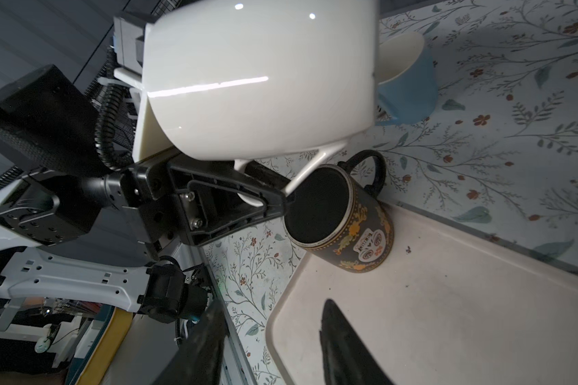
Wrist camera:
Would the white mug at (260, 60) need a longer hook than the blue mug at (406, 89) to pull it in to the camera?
no
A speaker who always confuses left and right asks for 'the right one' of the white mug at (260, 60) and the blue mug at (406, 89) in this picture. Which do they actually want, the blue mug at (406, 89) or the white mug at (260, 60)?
the white mug
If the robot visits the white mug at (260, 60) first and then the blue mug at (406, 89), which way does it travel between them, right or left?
right
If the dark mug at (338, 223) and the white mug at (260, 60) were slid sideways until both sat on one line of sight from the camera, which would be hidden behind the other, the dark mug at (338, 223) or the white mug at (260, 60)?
the dark mug
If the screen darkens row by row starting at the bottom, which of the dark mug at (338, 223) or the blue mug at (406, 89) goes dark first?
the dark mug
